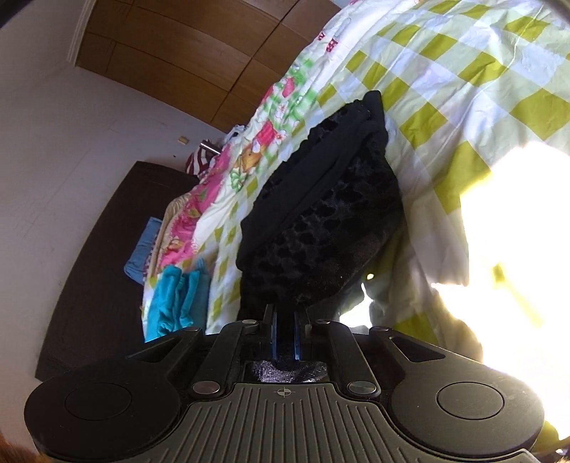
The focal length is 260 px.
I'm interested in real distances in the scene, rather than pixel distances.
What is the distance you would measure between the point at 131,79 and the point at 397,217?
2.801 m

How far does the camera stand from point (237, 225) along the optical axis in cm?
71.6

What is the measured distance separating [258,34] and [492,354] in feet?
7.843

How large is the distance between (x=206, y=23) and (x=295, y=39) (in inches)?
29.94

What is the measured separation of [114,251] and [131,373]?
55.73 inches

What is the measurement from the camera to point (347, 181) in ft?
1.107

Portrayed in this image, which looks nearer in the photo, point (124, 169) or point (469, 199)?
point (469, 199)

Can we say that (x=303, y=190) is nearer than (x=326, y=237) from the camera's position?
No

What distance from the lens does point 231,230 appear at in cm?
73.9

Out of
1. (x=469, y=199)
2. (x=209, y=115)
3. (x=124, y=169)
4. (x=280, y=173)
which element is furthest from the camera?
(x=209, y=115)

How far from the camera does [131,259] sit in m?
1.151

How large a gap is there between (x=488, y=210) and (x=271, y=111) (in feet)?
2.792

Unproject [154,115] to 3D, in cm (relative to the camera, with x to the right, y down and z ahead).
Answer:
(-118.9, -116.9, 199.4)

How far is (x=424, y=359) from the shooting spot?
0.068m

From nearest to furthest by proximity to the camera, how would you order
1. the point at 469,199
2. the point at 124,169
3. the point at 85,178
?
the point at 469,199
the point at 85,178
the point at 124,169

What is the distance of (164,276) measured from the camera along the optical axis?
63.9cm

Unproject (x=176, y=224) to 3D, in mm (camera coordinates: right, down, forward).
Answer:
(-526, -96, 1210)

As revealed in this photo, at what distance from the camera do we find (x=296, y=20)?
1566 mm

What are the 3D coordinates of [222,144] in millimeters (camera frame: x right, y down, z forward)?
(-489, -781, 1918)

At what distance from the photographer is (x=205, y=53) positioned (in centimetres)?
178.7

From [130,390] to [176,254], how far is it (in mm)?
1034

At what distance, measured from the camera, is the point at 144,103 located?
1.998m

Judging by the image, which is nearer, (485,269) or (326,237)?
(485,269)
